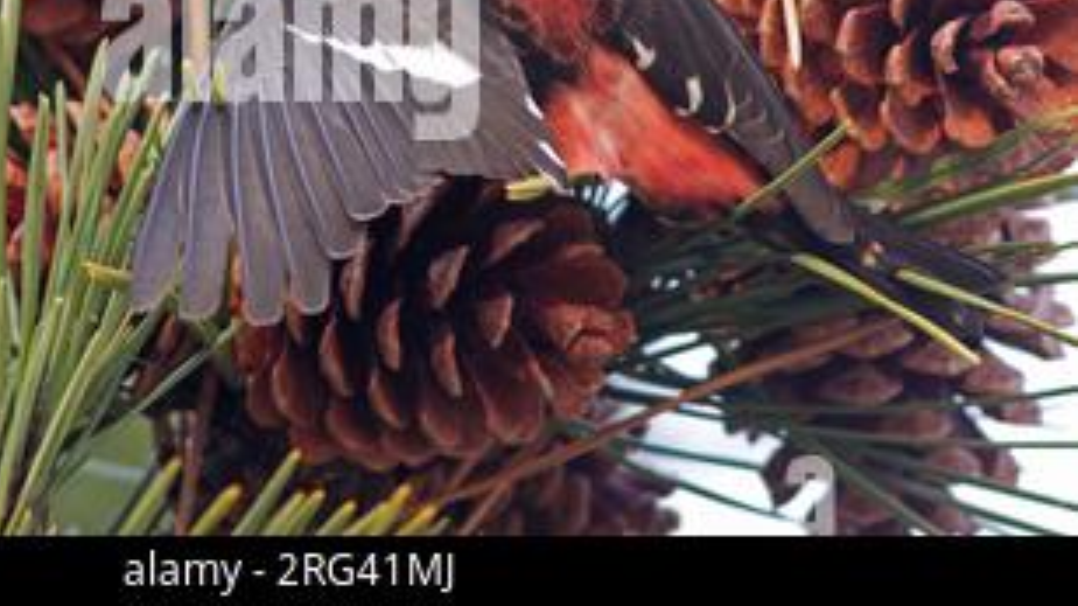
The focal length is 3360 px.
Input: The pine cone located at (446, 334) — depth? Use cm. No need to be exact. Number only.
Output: 51
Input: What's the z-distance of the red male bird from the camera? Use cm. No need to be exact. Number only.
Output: 55
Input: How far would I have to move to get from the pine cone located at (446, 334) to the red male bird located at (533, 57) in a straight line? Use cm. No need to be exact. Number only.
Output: 6
